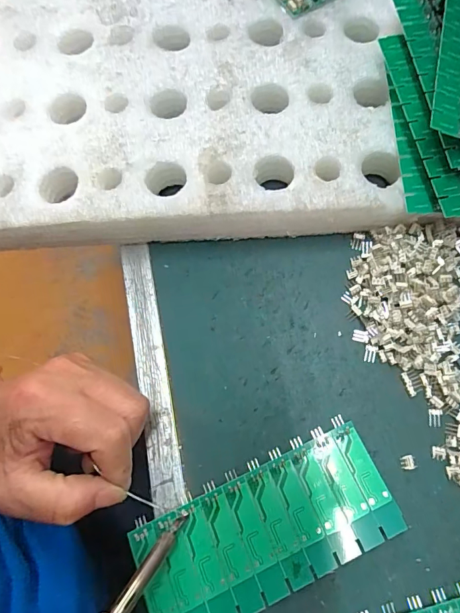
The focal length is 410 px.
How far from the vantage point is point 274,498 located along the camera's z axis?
0.221 meters

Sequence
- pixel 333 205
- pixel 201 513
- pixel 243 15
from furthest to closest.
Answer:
pixel 243 15 → pixel 333 205 → pixel 201 513

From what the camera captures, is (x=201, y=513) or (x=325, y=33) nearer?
(x=201, y=513)

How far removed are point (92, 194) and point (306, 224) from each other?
138 millimetres

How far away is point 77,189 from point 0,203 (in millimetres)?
49

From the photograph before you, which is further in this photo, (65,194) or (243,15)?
(243,15)

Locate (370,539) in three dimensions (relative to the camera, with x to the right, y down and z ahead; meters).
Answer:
(0.076, 0.125, 0.203)

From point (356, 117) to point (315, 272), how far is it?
0.107m

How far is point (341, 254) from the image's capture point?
27.3 centimetres

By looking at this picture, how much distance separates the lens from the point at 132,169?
10.90 inches

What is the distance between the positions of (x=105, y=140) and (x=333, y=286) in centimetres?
18.0

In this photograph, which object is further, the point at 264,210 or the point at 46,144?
the point at 46,144

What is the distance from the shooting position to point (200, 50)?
30.3cm

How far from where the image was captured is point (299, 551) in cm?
20.7

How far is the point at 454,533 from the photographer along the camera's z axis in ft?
0.681

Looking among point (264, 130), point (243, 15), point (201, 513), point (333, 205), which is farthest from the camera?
point (243, 15)

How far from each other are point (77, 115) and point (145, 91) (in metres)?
0.049

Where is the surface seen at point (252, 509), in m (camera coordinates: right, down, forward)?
(0.015, 0.114, 0.221)

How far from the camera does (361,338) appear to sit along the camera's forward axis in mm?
250

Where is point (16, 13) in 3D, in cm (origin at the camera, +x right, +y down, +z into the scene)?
(-15.5, -21.8, 33.6)

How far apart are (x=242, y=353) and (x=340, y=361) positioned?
0.207ft

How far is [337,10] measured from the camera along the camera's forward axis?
30.4 centimetres

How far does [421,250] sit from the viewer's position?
25.2 cm
